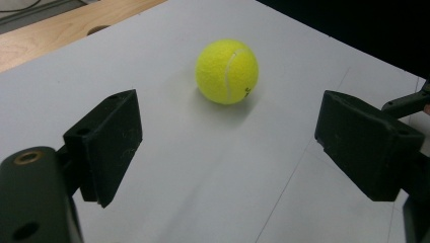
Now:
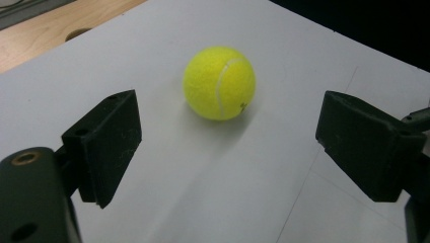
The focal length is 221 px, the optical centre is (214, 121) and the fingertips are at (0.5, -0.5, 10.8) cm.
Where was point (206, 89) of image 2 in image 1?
[216, 73]
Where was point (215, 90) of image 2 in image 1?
[224, 74]
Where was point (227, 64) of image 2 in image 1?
[235, 53]
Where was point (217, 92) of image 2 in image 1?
[226, 76]
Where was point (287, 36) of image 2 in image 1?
[287, 39]
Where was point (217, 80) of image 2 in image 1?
[226, 65]
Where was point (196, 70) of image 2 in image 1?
[207, 57]
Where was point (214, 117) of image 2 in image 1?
[222, 101]
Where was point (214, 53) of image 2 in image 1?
[224, 43]
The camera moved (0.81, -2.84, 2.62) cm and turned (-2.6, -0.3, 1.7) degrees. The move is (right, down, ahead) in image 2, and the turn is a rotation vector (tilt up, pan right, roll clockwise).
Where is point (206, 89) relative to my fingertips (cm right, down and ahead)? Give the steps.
Match in image 1: (216, 73)
Lens distortion: small
Without the rotation = (216, 73) rotated by (2.6, 0.3, -1.7) degrees = (216, 62)
Shift in y = 62 − 89 = -27 px
Pixels from centre = 62 − 121 = -59 px
Depth = (focal length × move down − pixels from centre × move ahead) ÷ shift = (221 × (-2.84) − (-59) × 2.62) ÷ (-27) = (-627.64 − (-154.58)) ÷ (-27) = -473.06 ÷ (-27) = 17.5 cm
Right of the camera = (x − centre x) × depth ÷ focal length = (206 − 214) × 17.5 ÷ 221 = -0.6 cm
Down from the camera = (y − centre y) × depth ÷ focal length = (89 − 121) × 17.5 ÷ 221 = -2.5 cm
From the fingertips = (right, down, depth) − fingertips = (-0.6, -2.5, 17.5) − (0.5, -0.5, 10.8) = (-1.1, -2.0, 6.7) cm
Is that point where the fingertips would close? no
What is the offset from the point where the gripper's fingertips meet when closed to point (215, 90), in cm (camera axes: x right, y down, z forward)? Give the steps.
Match in image 1: (224, 74)
Lens distortion: small
Without the rotation = (224, 74) rotated by (2.6, 0.3, -1.7) degrees = (224, 63)
Shift in y = 63 − 90 = -27 px
Pixels from centre = 63 − 121 = -58 px
Depth = (focal length × move down − pixels from centre × move ahead) ÷ shift = (221 × (-2.84) − (-58) × 2.62) ÷ (-27) = (-627.64 − (-151.96)) ÷ (-27) = -475.68 ÷ (-27) = 17.6 cm
Right of the camera = (x − centre x) × depth ÷ focal length = (215 − 214) × 17.6 ÷ 221 = 0.1 cm
Down from the camera = (y − centre y) × depth ÷ focal length = (90 − 121) × 17.6 ÷ 221 = -2.5 cm
From the fingertips = (right, down, depth) − fingertips = (0.1, -2.5, 17.6) − (0.5, -0.5, 10.8) = (-0.4, -2.0, 6.8) cm
Is that point where the fingertips would close? no
